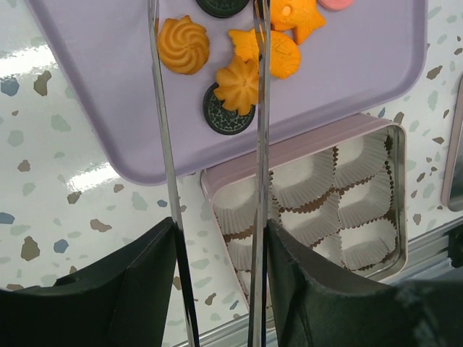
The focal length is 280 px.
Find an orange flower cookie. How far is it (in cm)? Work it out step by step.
Pixel: (238, 82)
Edge pixels: (235, 110), (238, 56)
Size in the image = sqrt((238 - 235)^2 + (110 - 56)^2) = 54 px
Physical size: about 4.2 cm
Depth = focal length * physical size / size in the image = 280 * 4.2 / 54 = 21.8 cm
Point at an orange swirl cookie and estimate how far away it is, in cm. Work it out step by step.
Pixel: (182, 45)
Edge pixels: (157, 45), (209, 45)
Size in the image = 209 - 157 = 52 px
Physical size: about 3.9 cm
Depth = focal length * physical size / size in the image = 280 * 3.9 / 52 = 21.0 cm
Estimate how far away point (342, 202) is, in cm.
31.7
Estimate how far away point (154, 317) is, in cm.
9.9
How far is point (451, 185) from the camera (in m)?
0.354
